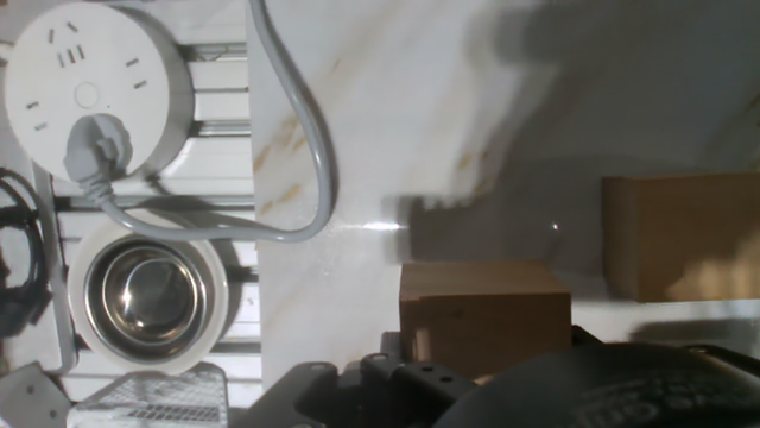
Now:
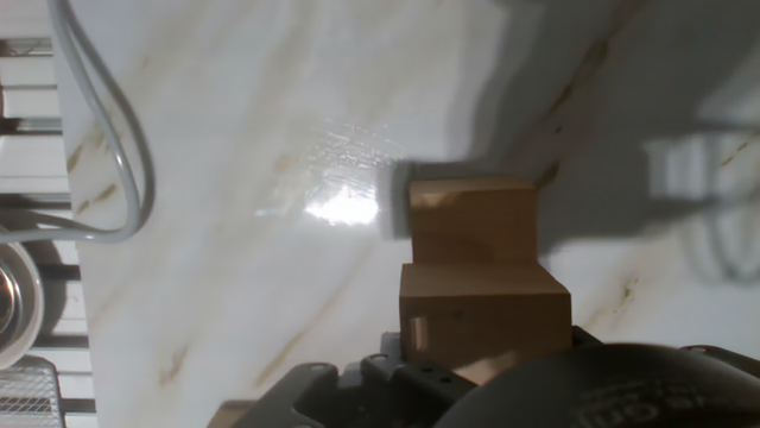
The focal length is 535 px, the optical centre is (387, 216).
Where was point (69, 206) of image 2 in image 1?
[252, 207]
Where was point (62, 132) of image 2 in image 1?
[249, 134]
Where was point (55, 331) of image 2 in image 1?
[228, 335]
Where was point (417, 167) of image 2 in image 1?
[612, 160]
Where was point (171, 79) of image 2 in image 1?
[360, 78]
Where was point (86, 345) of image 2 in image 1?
[258, 350]
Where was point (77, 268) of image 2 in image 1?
[255, 269]
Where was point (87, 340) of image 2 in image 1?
[259, 346]
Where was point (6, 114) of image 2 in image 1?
[196, 117]
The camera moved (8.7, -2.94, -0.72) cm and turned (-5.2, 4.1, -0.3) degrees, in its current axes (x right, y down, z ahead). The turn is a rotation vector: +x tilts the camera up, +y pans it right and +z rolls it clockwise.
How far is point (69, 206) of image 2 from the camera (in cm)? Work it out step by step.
Match in image 1: (252, 207)
Lens distortion: small
Without the rotation = (252, 207) rotated by (5.2, -4.1, 0.3) degrees = (210, 157)
Disparity in x = 210 - 69 = 141 px
Pixels from centre = 210 - 387 = -177 px
Depth = (focal length × move right - pixels from centre × move ahead) / disparity = (535 × 8.7 - (-177) × (-0.72)) / 141 = (4654.5 - 127.44) / 141 = 4527.06 / 141 = 32.1 cm
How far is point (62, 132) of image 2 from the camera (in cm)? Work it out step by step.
Match in image 1: (249, 134)
Lens distortion: small
Without the rotation = (249, 134) rotated by (5.2, -4.1, 0.3) degrees = (205, 80)
Disparity in x = 205 - 62 = 143 px
Pixels from centre = 205 - 387 = -182 px
Depth = (focal length × move right - pixels from centre × move ahead) / disparity = (535 × 8.7 - (-182) × (-0.72)) / 143 = (4654.5 - 131.04) / 143 = 4523.46 / 143 = 31.6 cm
